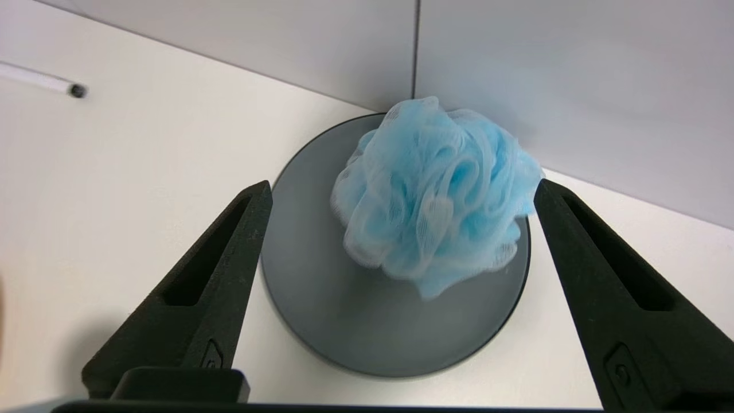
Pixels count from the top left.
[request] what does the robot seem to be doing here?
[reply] It seems to be picking up a bath puff from a plate or placing it there.
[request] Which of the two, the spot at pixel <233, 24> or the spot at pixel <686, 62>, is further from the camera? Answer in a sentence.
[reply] Between the spot at pixel <233, 24> and the spot at pixel <686, 62>, the greater distance from the camera belongs to the spot at pixel <233, 24>.
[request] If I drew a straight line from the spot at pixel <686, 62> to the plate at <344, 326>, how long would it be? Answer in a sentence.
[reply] The segment joining the spot at pixel <686, 62> and the plate at <344, 326> has a length of 28.8 centimetres.
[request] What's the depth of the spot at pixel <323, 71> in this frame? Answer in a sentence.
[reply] From the lens, the spot at pixel <323, 71> is about 36.4 centimetres away.
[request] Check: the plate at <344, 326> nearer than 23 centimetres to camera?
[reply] No
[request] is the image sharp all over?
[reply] Mostly sharp, a bit soft at the left edge
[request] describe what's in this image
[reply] A light blue mesh bath puff sits on a round dark grey plate on a white surface, with black gripper fingers on either side and a pale panel behind.
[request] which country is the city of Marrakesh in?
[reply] Morocco
